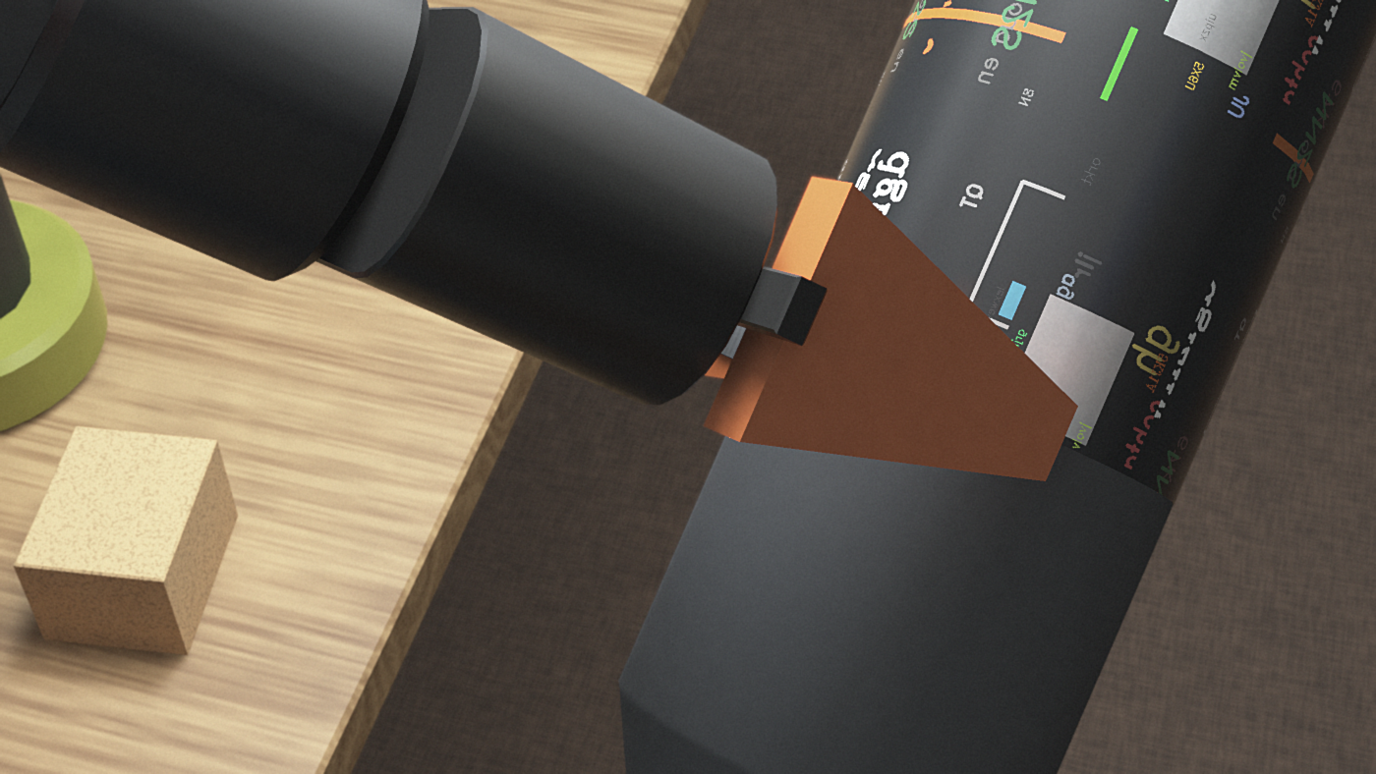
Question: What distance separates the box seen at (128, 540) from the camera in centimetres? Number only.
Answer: 67.8

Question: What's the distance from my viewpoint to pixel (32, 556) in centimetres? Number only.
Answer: 67.3

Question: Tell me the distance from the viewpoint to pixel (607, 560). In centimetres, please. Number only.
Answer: 171.7

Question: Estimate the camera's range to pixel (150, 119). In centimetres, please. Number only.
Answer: 30.4

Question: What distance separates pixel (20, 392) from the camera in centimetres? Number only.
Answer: 75.7

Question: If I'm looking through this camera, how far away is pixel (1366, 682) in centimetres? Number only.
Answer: 163.1

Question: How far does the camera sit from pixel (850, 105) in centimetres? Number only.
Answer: 211.9

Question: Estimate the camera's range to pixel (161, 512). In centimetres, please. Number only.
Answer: 68.6

